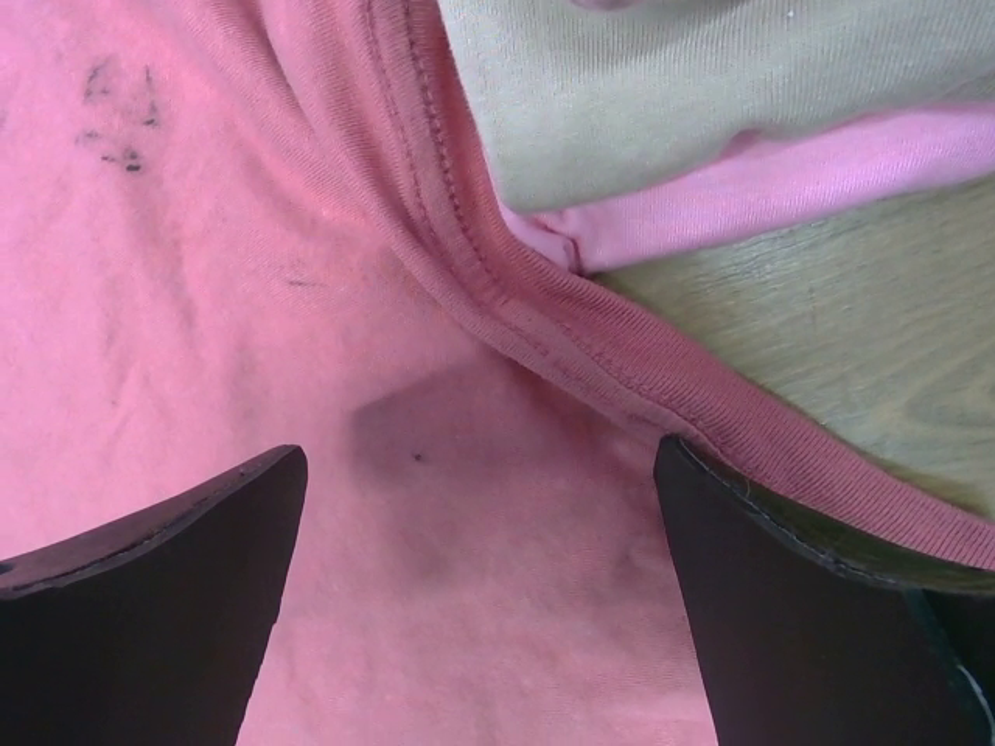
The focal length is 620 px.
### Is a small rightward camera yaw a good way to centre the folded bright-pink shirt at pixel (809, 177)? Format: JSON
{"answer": "yes"}

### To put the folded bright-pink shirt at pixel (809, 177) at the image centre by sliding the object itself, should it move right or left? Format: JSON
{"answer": "left"}

